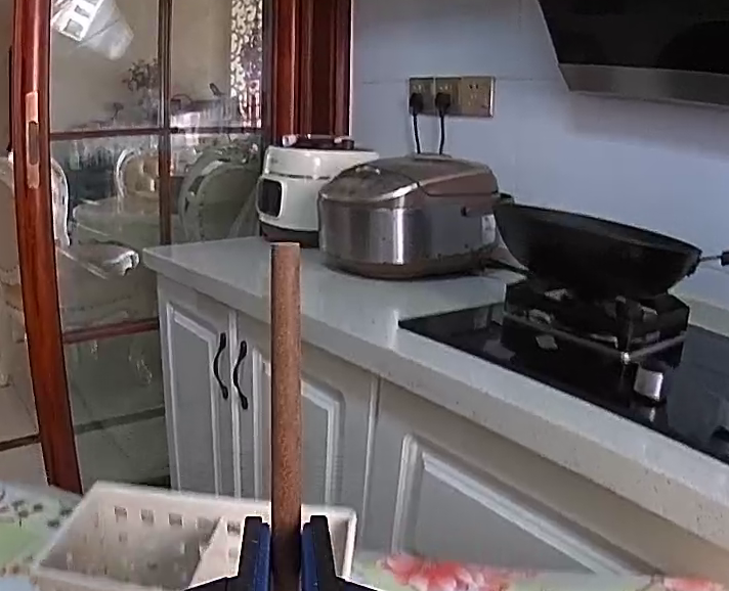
Looking at this photo, is the point at (185,257) or the point at (86,452) farther from where the picture was taken? -> the point at (86,452)
How far back from the lens is the point at (498,179)? A rough figure will do. -> 1.3 metres
I'd like the distance from the camera to the point at (606,411). A rough figure will do. -> 0.6 metres
From where this photo was taken, how far away is the point at (501,135)? A rough figure will do. -> 1.3 metres
In this image, is the point at (404,3) over 3 metres away from the camera? -> no
